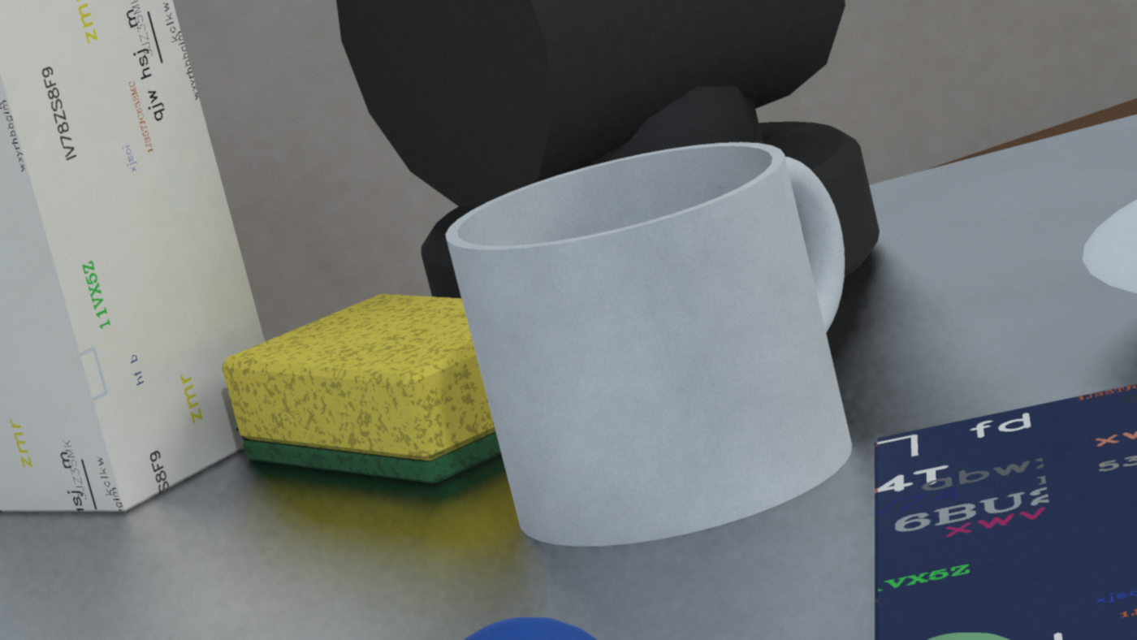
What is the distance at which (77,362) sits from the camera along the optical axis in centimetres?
100.1

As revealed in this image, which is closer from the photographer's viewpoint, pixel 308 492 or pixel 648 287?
pixel 648 287

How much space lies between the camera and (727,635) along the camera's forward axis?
2.585 ft

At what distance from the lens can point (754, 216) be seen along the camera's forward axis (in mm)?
862

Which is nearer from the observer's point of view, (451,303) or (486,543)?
(486,543)

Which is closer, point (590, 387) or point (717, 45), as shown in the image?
point (590, 387)

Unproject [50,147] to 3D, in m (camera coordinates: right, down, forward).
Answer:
(-0.142, -0.047, 0.993)

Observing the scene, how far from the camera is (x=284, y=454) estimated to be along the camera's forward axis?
1.01 metres

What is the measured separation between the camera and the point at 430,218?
3.91 m

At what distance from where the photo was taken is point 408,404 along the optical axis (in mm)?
957

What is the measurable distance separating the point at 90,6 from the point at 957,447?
308 millimetres

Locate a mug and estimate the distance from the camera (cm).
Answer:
(658,340), 85.4 cm

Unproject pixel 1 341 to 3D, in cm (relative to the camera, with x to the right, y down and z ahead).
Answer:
(-16.0, 0.6, 101.8)

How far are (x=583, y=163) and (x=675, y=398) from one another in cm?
20.6

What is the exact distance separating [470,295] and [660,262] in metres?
0.05

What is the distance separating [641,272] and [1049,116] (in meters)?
3.40

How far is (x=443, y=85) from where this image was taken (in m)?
1.06

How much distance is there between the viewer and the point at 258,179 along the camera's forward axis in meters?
3.83
